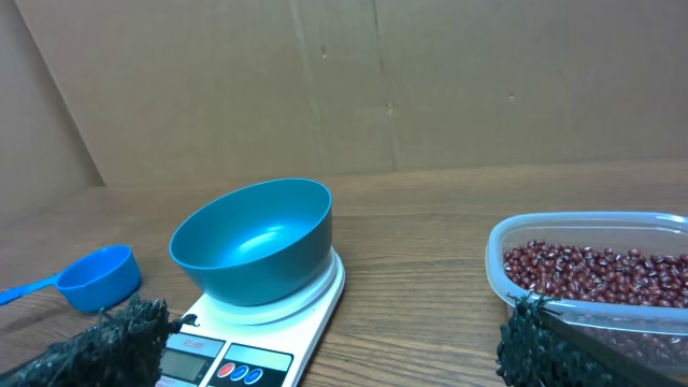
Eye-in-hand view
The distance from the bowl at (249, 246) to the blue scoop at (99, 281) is 18.5 cm.
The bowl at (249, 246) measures 13.5 cm across.
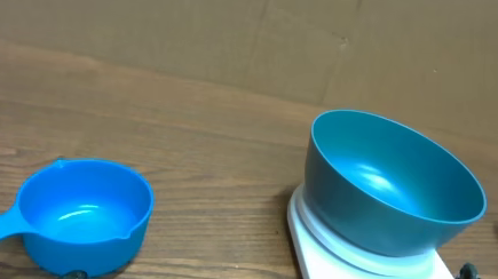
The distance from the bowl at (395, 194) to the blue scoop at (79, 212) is 30.9 cm.
